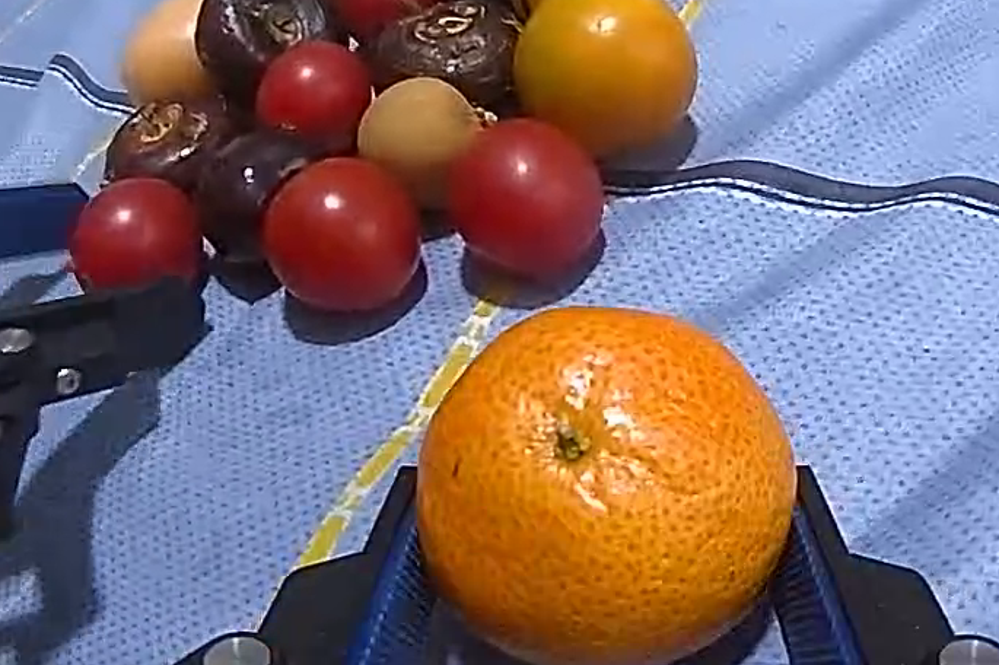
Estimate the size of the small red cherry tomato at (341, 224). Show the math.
True size ≈ 2.9 cm
Edge pixels: (341, 158), (341, 311)
Apparent size = 311 - 158 = 153 px
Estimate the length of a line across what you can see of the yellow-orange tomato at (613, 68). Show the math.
True size ≈ 3.7 cm
Edge pixels: (531, 16), (683, 112)
Apparent size = √((683 - 531)² + (112 - 16)²) = 180 px
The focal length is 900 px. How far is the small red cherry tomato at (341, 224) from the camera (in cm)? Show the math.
Depth = focal length × true size / apparent size = 900 × 2.9 / 153 = 17.1 cm
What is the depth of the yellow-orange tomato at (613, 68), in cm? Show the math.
Depth = focal length × true size / apparent size = 900 × 3.7 / 180 = 18.5 cm
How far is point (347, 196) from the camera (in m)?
0.16
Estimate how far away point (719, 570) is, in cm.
9.5
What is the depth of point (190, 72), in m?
0.22
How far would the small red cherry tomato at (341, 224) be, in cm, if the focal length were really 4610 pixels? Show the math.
Depth = focal length × true size / apparent size = 4610 × 2.9 / 153 = 87.4 cm
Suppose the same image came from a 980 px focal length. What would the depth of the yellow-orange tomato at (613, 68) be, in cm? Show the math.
Depth = focal length × true size / apparent size = 980 × 3.7 / 180 = 20.1 cm
